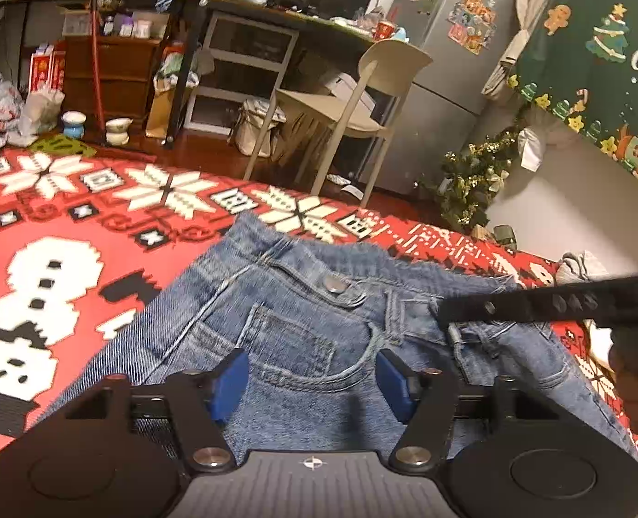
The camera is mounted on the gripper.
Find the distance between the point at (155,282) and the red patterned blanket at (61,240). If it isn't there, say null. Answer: Around 8.4 centimetres, point to point.
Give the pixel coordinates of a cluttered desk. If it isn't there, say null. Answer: (299,17)
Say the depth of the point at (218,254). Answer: It's roughly 22.5 centimetres from the lens.
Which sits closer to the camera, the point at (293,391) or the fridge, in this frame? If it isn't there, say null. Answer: The point at (293,391) is in front.
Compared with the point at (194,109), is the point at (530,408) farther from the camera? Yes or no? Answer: No
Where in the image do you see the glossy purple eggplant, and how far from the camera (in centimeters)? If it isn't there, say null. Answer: null
